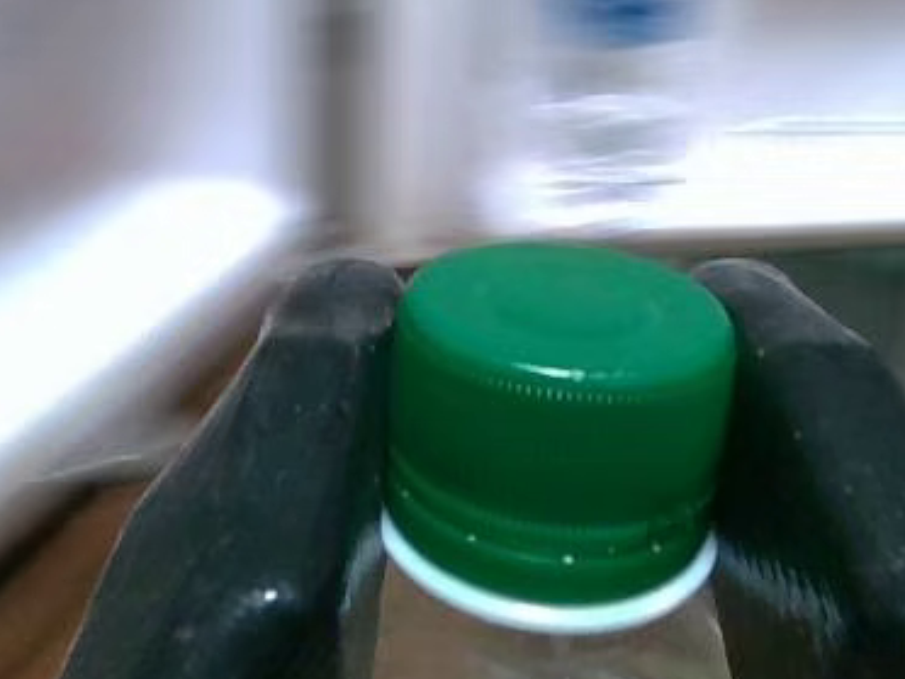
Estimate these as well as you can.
the green cap broader than 5 centimetres
no
For this image, determine the depth of the green cap.
7 centimetres
